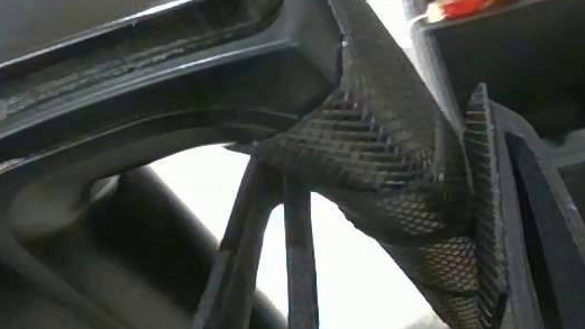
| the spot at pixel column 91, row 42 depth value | 8.0cm |
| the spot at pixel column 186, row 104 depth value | 8.3cm |
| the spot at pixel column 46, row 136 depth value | 8.3cm |
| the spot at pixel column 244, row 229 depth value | 10.2cm |
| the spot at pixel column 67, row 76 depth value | 8.2cm |
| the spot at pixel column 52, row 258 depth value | 9.6cm |
